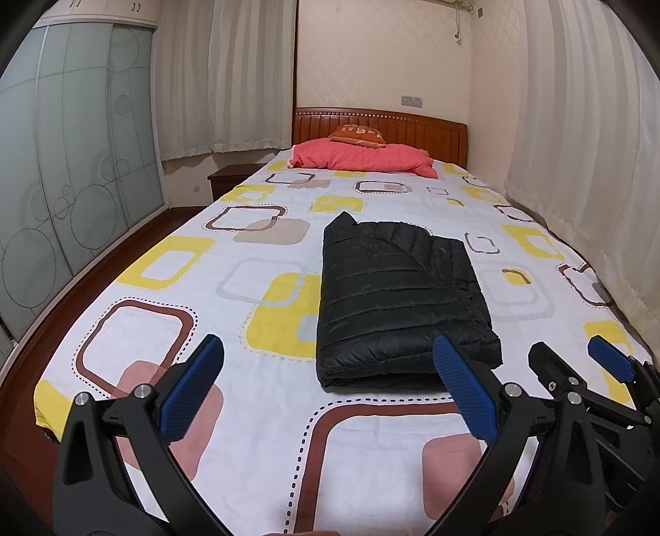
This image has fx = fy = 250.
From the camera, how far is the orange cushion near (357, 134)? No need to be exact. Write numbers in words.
One hundred forty-four centimetres.
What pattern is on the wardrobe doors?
Circles and thin lines
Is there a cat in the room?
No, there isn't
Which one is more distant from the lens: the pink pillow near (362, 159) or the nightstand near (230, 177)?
The nightstand.
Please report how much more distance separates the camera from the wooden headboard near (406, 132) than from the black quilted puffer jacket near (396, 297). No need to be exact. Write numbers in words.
One hundred thirty-three centimetres.
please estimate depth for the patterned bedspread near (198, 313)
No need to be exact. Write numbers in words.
Forty-two centimetres.
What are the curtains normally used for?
Blocking light and giving privacy
